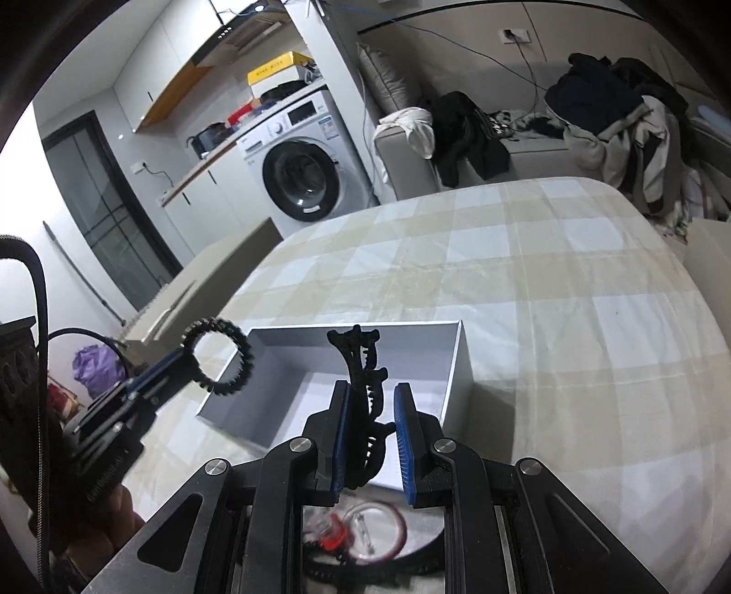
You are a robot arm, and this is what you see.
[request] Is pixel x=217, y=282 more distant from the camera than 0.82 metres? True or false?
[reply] False
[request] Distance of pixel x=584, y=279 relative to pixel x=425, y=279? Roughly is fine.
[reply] Around 0.17 metres
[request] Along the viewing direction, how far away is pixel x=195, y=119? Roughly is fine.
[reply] Around 1.61 metres
